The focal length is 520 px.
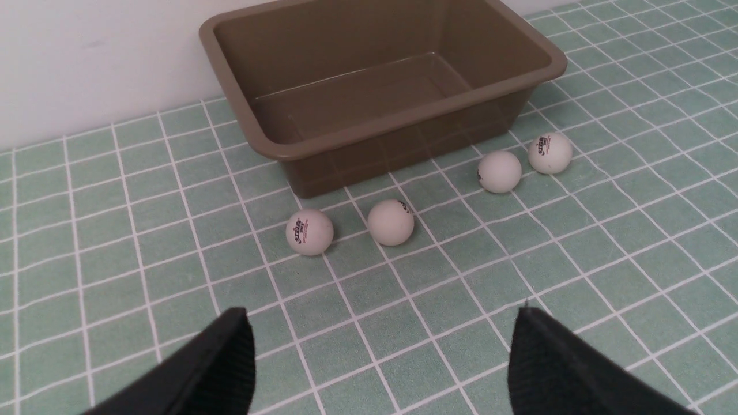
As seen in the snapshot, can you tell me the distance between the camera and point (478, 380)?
374 millimetres

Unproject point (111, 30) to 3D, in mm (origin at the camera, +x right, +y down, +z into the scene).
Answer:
(-246, -174, 496)

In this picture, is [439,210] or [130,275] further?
[439,210]

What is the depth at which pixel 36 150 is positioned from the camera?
52.3 centimetres

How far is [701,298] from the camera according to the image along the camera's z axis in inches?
16.69

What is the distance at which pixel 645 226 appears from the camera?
473 mm

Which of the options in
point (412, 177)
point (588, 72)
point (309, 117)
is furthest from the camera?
point (588, 72)

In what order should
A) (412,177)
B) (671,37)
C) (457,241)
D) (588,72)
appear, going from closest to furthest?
(457,241) → (412,177) → (588,72) → (671,37)

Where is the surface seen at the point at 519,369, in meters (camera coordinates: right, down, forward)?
(0.031, 0.033, 0.111)

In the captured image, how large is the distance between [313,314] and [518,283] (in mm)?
169

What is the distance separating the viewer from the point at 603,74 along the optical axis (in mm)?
636

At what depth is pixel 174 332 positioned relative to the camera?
0.395 m

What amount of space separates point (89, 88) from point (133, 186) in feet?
0.394

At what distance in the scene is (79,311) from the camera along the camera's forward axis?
405 millimetres

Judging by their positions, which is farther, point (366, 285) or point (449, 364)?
point (366, 285)

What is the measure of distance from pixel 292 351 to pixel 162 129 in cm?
29.8

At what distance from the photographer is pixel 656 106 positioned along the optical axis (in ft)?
1.952

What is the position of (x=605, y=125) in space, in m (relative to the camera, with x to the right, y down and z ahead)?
(0.254, -0.096, 0.569)

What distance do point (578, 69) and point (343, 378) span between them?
48.5 centimetres

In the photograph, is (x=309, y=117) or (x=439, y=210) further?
(x=309, y=117)

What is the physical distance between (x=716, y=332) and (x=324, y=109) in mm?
416

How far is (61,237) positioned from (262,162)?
18.7cm

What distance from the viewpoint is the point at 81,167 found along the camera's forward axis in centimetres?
51.0
